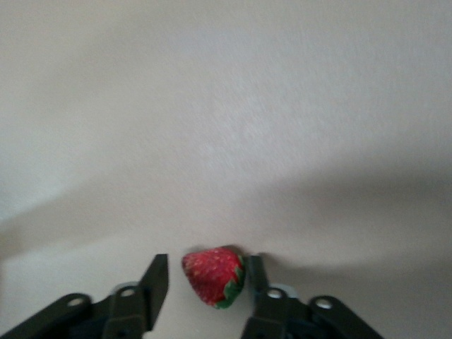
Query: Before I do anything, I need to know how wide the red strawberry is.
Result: 31 mm
